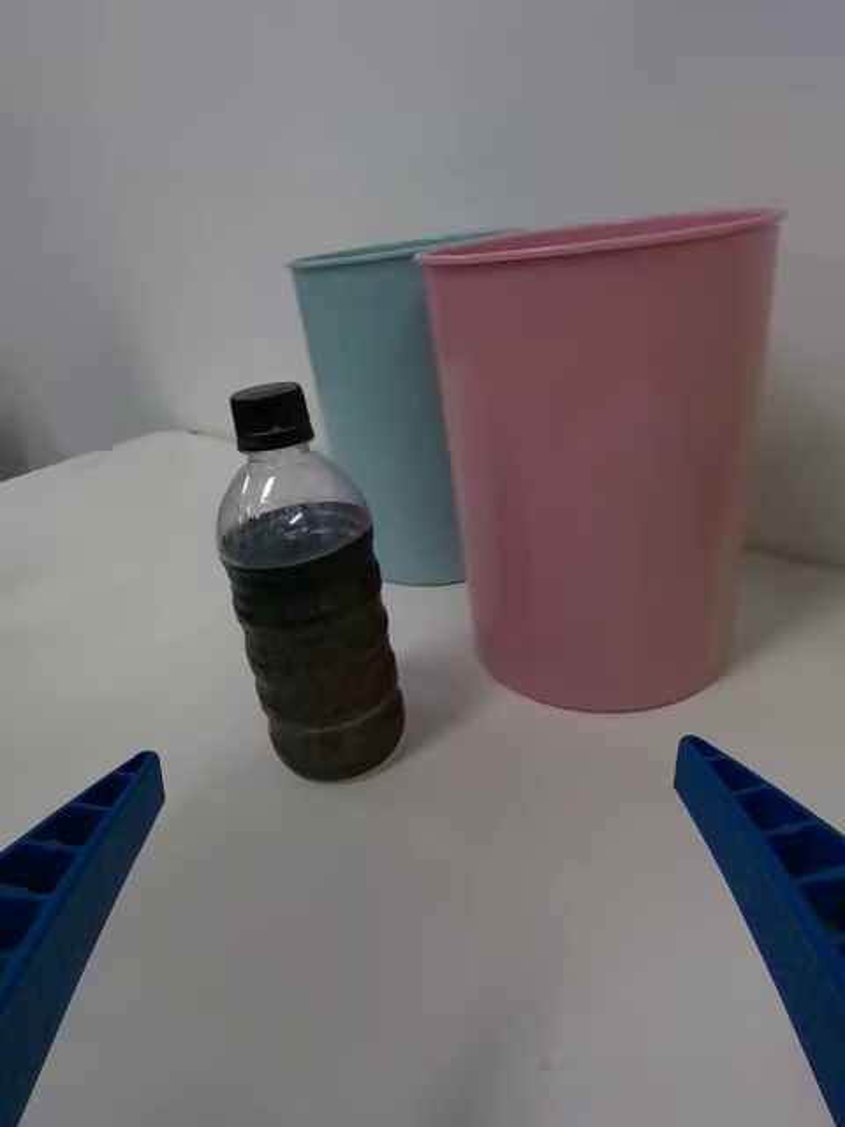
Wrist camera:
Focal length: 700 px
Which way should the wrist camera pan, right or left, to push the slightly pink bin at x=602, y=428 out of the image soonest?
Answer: Left.
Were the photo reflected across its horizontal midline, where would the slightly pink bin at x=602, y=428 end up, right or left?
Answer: Right.
